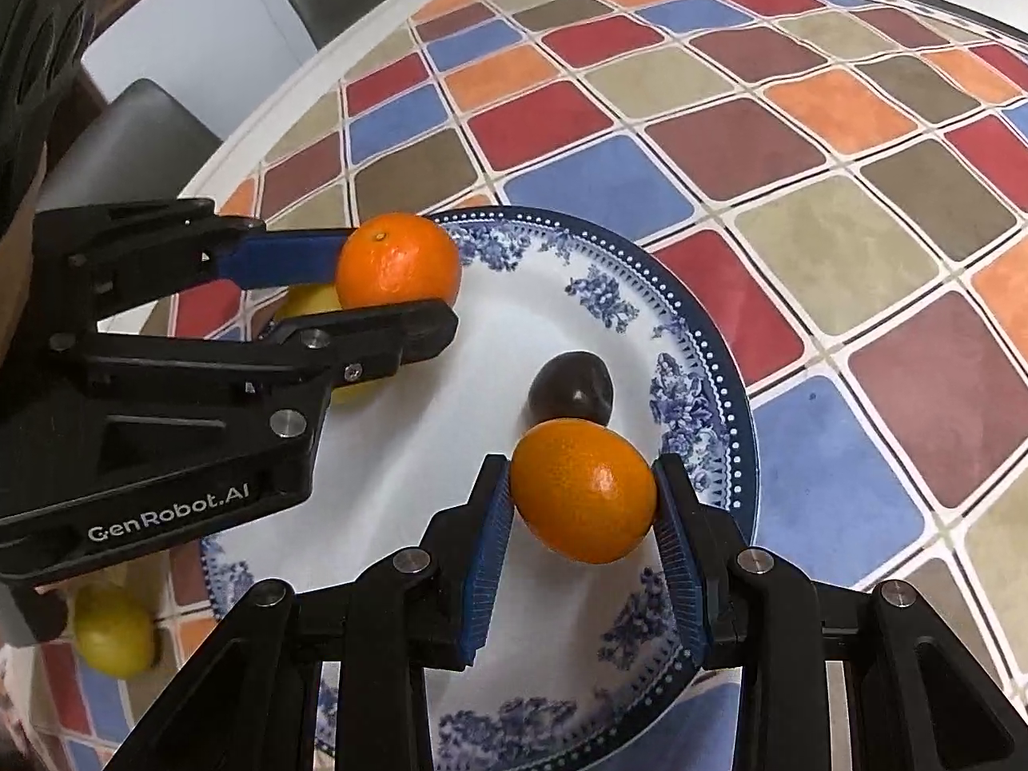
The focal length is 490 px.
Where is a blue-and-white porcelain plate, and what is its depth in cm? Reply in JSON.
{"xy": [580, 664], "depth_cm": 11.4}
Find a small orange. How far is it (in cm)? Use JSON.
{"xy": [584, 490], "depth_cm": 9.8}
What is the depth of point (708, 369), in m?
0.146
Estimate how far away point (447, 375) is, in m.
0.174
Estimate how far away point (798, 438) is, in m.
0.143
